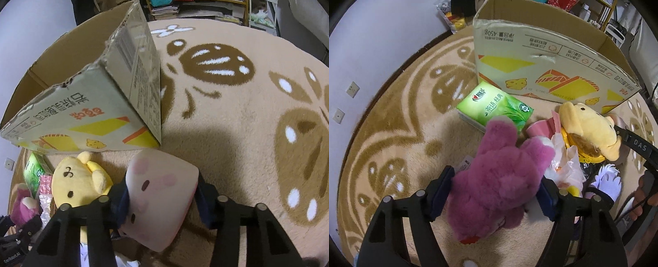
### Can you tell if the spot at pixel (62, 124) is closer to the camera than the spot at pixel (253, 172)? (yes/no)
yes

### So how far away from us is the pale cube plush located at (161, 197) in this picture? Answer in cm.
8.2

### what depth is the spot at pixel (183, 172) at
Answer in cm.
9.2

### What's the length of the vector from the spot at pixel (114, 97) to the pale cube plush located at (161, 197)? Answer in cm.
6.6

### For the spot at pixel (114, 97) and the spot at pixel (149, 159), whose distance to the camera is larger?
spot at pixel (149, 159)

### Does the spot at pixel (106, 156) lie farther from the camera than the spot at pixel (123, 103)? (yes/no)
yes

